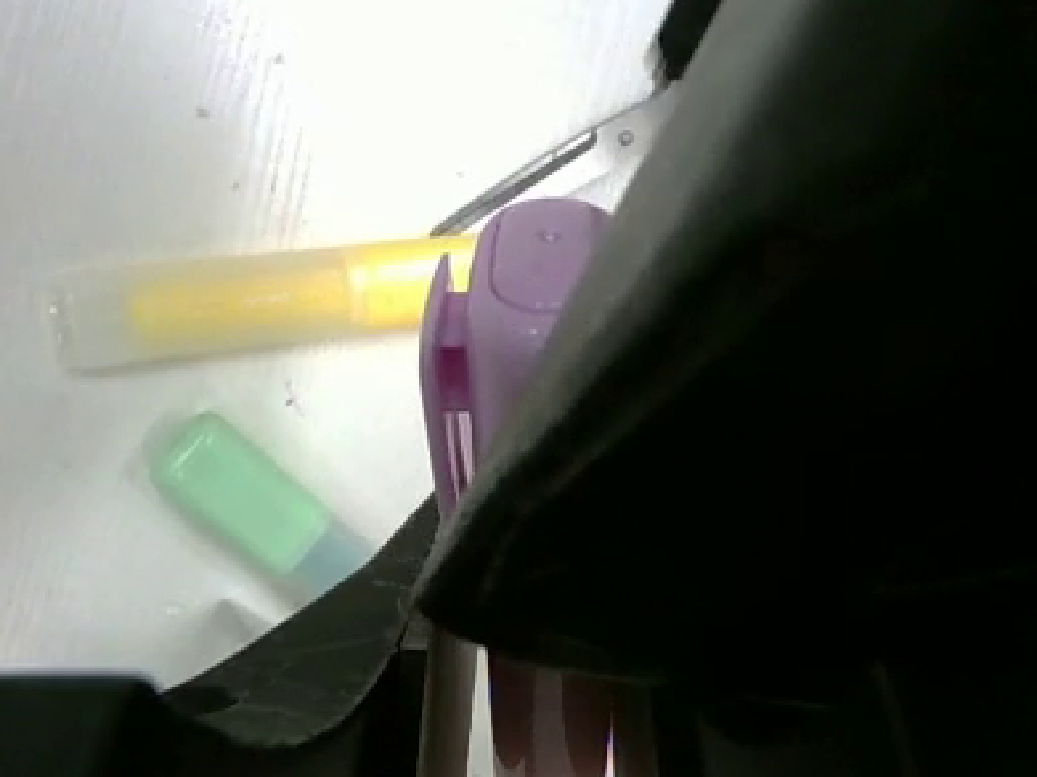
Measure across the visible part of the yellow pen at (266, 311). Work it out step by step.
Real size ≈ 2.3 cm
Endpoints: (259, 257), (271, 343)
Apparent size = √((271 - 259)² + (343 - 257)²) = 87 px
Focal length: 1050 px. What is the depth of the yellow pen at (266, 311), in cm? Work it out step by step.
Depth = focal length · real size / apparent size = 1050 · 2.3 / 87 = 27.8 cm
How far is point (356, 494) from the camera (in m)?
0.30
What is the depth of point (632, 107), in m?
0.33
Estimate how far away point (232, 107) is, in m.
0.27
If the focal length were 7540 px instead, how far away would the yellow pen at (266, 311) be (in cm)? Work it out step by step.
Depth = focal length · real size / apparent size = 7540 · 2.3 / 87 = 199.3 cm
